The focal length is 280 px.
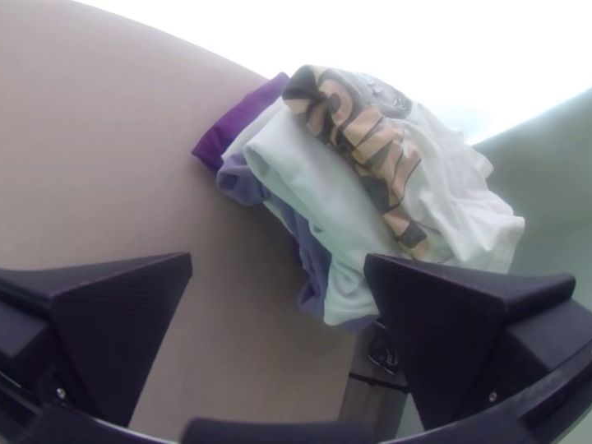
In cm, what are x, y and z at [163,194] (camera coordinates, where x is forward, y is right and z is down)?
(29.5, -15.0, -2.9)

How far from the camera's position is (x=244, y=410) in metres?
0.292

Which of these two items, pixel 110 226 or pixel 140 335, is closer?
pixel 140 335

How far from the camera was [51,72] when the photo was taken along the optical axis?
22.4 cm

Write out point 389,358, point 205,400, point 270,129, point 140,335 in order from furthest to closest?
point 389,358, point 205,400, point 270,129, point 140,335

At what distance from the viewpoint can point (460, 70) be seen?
511 millimetres

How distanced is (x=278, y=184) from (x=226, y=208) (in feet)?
0.428

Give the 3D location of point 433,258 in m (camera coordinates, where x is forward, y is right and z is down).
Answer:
(0.231, 0.123, 0.035)

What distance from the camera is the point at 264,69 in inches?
16.11

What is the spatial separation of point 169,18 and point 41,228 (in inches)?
14.36

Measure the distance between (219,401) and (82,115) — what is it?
0.380 m

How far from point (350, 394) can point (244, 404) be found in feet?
4.380

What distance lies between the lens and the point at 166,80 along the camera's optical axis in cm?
31.6

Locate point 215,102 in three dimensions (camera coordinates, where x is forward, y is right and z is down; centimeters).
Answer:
(34.9, -11.0, -16.2)

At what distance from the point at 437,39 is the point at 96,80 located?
25.59 inches

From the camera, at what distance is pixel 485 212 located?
0.241 metres

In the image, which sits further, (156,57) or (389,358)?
(389,358)

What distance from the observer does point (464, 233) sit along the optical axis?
0.221 meters

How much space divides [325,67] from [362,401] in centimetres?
170.4

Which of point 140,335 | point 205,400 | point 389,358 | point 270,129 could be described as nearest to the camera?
point 140,335

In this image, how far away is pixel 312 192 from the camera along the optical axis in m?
0.218

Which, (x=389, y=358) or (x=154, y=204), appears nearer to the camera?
(x=154, y=204)

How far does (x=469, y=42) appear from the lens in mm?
440
